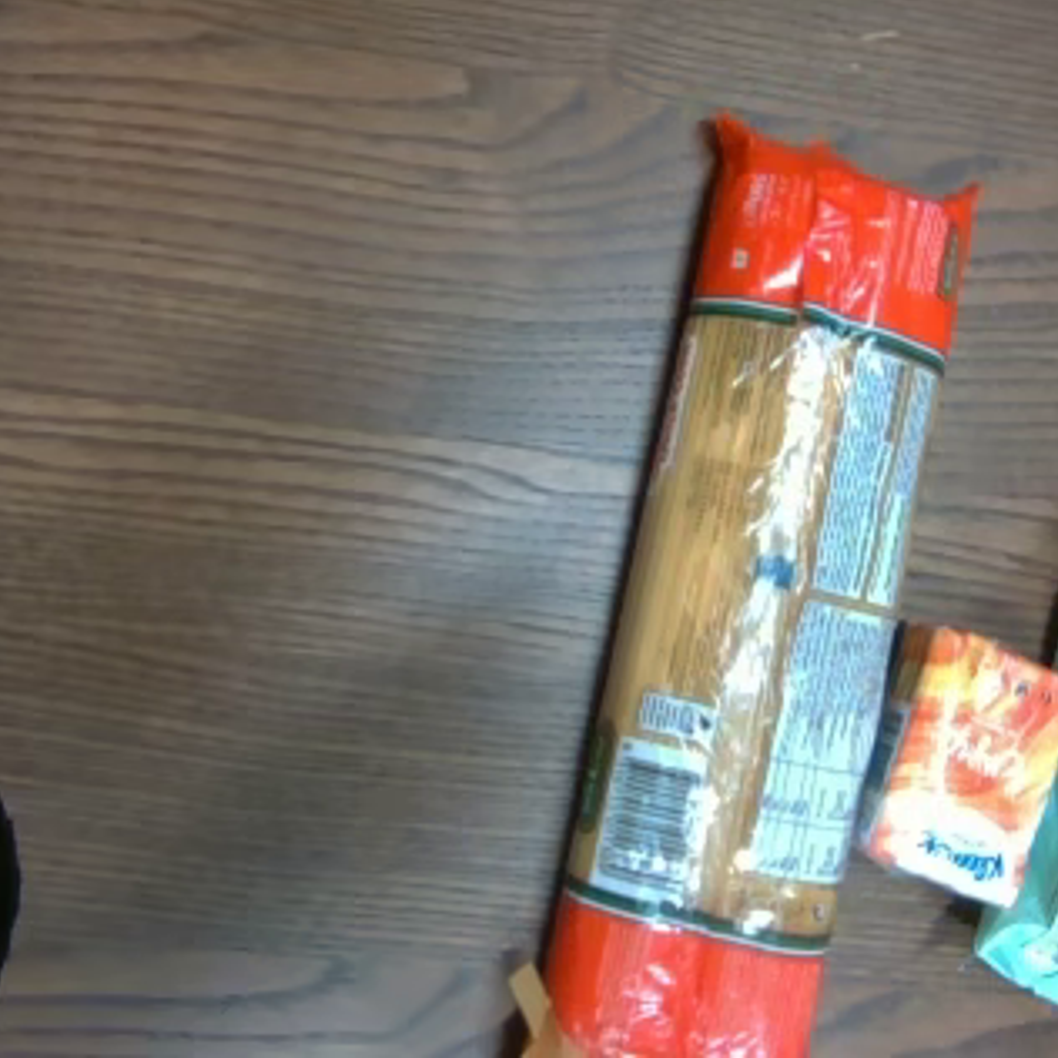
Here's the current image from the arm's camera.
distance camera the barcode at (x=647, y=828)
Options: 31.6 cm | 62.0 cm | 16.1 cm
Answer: 31.6 cm
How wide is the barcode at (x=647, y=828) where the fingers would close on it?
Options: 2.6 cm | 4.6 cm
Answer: 2.6 cm
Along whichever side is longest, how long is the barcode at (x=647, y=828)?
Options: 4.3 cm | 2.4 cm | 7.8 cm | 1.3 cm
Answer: 4.3 cm
